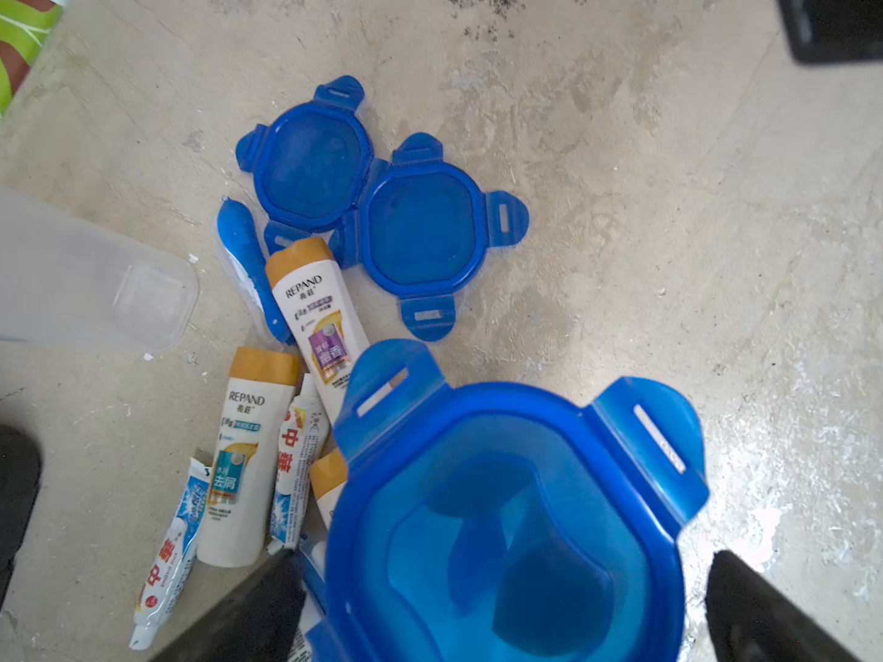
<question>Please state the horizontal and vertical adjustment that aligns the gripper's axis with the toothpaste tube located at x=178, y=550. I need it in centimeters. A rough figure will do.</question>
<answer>20cm left and 13cm down</answer>
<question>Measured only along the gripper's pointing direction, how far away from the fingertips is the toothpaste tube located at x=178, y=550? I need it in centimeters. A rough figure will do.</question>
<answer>approx. 11cm</answer>
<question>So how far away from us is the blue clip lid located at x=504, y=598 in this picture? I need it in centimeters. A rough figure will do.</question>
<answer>approx. 10cm</answer>
